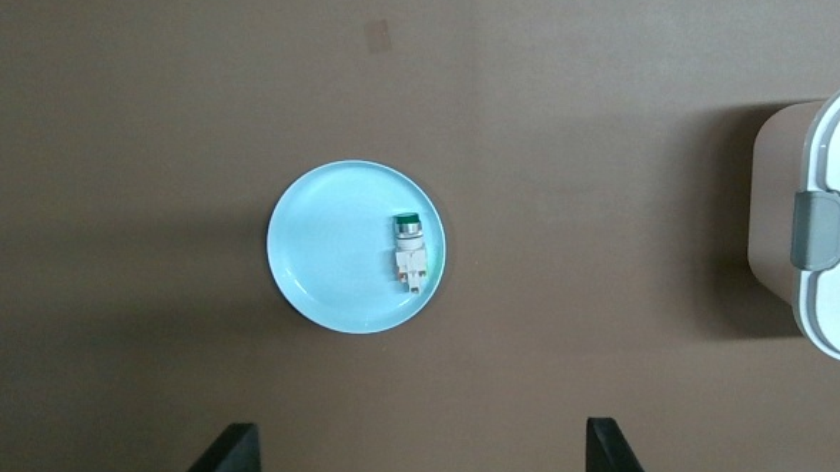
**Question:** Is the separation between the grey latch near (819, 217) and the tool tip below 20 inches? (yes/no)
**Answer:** Yes.

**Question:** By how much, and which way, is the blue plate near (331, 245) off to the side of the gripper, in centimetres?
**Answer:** 13 to the left

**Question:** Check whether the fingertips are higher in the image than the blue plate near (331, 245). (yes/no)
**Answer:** No.

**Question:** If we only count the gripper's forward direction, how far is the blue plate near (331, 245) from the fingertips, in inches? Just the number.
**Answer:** 17

